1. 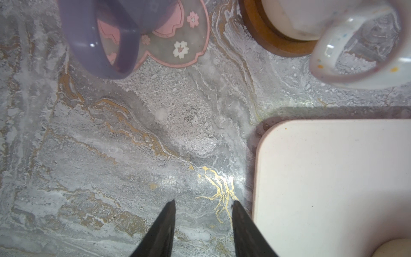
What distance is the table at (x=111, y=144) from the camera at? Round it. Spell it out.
Fifteen centimetres.

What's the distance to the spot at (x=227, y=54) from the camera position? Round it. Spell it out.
Fourteen centimetres.

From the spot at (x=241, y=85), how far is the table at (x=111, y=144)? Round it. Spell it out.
Fourteen centimetres.

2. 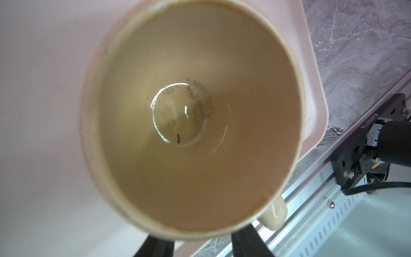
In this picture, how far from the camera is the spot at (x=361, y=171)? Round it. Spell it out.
Twenty-three centimetres.

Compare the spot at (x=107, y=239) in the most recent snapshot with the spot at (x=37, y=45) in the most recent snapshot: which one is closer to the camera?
The spot at (x=37, y=45) in the most recent snapshot.

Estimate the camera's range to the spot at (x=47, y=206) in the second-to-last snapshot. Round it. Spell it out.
Sixteen centimetres.

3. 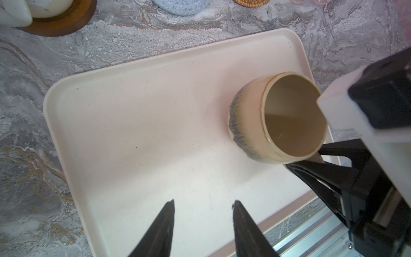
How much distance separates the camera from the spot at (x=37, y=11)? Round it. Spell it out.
Fifteen centimetres.

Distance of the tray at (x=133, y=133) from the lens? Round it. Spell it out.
Nineteen centimetres.

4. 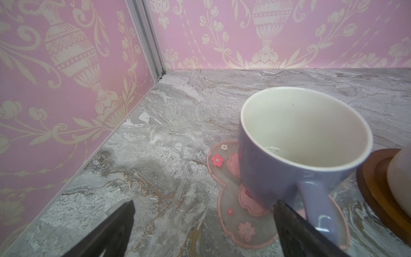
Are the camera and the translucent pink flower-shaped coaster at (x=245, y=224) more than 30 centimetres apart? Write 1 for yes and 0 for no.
0

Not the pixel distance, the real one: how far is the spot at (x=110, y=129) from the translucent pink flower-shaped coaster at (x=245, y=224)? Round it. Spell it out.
Thirty-four centimetres.

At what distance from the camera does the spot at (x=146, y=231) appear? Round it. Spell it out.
Fifteen centimetres.

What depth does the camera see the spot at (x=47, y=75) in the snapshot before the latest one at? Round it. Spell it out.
Seventeen centimetres.

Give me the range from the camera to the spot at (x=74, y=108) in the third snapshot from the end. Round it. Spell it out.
Eleven centimetres.

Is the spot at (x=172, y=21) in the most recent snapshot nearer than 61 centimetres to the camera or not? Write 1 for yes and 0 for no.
1

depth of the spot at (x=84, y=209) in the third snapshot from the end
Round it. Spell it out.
Twelve centimetres.

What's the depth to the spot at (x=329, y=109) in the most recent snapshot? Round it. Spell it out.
Twelve centimetres.

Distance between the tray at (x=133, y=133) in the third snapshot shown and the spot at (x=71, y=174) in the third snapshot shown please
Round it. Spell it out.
Eight centimetres.

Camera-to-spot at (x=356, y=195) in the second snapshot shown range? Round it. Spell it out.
Twenty-five centimetres.

